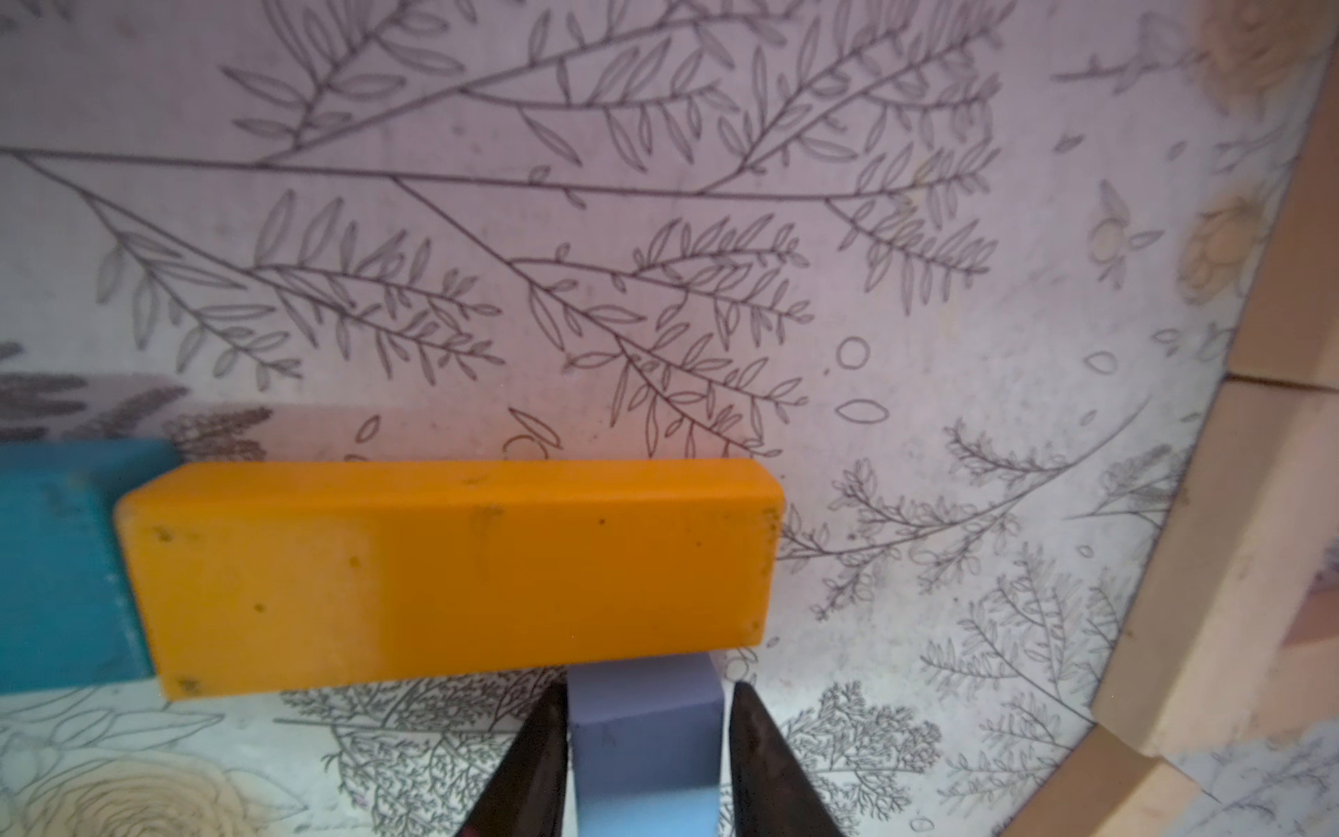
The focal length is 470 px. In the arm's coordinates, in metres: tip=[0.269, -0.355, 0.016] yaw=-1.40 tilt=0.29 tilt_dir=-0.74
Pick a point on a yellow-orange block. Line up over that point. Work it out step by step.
Yellow-orange block: pixel (449, 572)
Spot straight below the gripper: (652, 699)
Error right in the picture ≈ -0.032 m
Error up in the picture ≈ 0.039 m
Picture right, in the arm's axes = (cos(yaw), sin(yaw)) = (cos(-1.40), sin(-1.40)) = (0.170, -0.985)
Picture up, in the arm's axes = (-sin(yaw), cos(yaw)) = (0.985, 0.170)
Move = error right · picture right + error up · picture up = -0.032 · (0.170, -0.985) + 0.039 · (0.985, 0.170) = (0.033, 0.038) m
New position = tip + move = (0.269, -0.355) + (0.033, 0.038) = (0.302, -0.317) m
Distance to move = √(0.033² + 0.038²) = 0.050 m
Lined up before moving (within 0.02 m)? 0.050 ≥ 0.02, so no
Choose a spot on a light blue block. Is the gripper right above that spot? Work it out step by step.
Light blue block: pixel (644, 754)
Spot straight below the gripper: (652, 699)
Error right in the picture ≈ -0.005 m
Error up in the picture ≈ 0.003 m
Picture right, in the arm's axes = (cos(yaw), sin(yaw)) = (cos(-1.40), sin(-1.40)) = (0.170, -0.985)
Picture up, in the arm's axes = (-sin(yaw), cos(yaw)) = (0.985, 0.170)
Move = error right · picture right + error up · picture up = -0.005 · (0.170, -0.985) + 0.003 · (0.985, 0.170) = (0.002, 0.005) m
New position = tip + move = (0.269, -0.355) + (0.002, 0.005) = (0.271, -0.350) m
Distance to move = √(0.002² + 0.005²) = 0.005 m
Lined up (within 0.02 m)? 0.005 < 0.02, so yes
